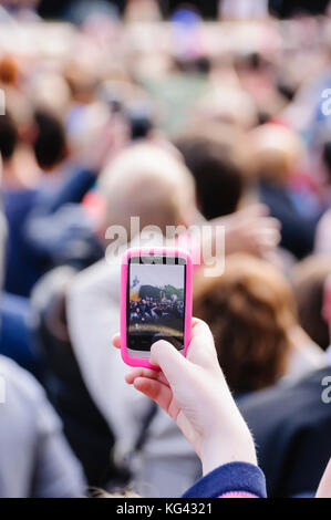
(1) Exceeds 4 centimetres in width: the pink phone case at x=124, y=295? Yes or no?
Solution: yes
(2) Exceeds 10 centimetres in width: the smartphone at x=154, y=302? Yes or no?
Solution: no
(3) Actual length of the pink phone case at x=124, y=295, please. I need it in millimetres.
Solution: 119
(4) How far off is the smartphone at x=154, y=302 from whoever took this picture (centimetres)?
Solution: 105.1
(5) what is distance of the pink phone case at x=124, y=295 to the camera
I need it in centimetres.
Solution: 105.6
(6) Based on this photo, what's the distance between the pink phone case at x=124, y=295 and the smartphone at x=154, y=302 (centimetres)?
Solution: 3.1
